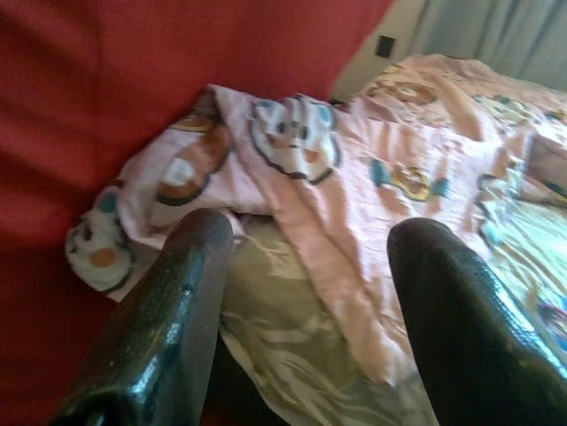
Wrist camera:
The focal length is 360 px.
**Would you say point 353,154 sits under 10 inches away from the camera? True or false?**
False.

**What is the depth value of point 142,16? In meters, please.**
It's about 0.363 meters away.

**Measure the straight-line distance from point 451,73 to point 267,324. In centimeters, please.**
Straight line: 117.9 centimeters.

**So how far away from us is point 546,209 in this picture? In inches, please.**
Depth: 26.7 inches.

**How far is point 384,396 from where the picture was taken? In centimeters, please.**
Close to 41.4 centimeters.

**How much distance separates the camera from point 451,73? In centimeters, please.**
It's 124.9 centimeters away.

